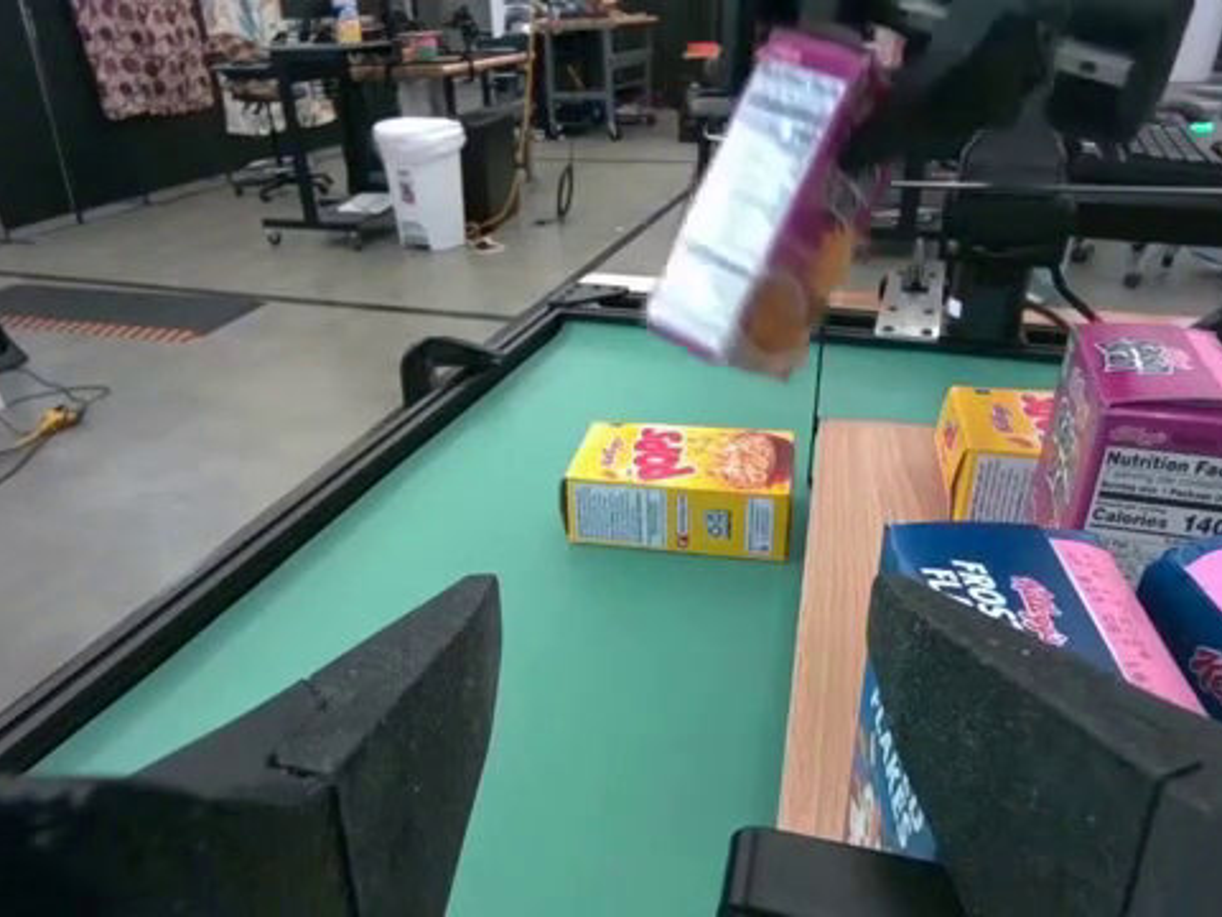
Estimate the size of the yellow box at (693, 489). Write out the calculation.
Physical span ≈ 12.0 cm
Opposite edges: (564, 482), (793, 496)
Span in the image = √((793 - 564)² + (496 - 482)²) = 229 px
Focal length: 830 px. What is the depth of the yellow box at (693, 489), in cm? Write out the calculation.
Depth = focal length · physical span / span in the image = 830 · 12.0 / 229 = 43.5 cm
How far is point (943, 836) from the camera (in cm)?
8.6
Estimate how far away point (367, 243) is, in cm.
349.8
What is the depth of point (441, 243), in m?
3.365
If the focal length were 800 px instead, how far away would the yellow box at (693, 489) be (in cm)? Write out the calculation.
Depth = focal length · physical span / span in the image = 800 · 12.0 / 229 = 41.9 cm
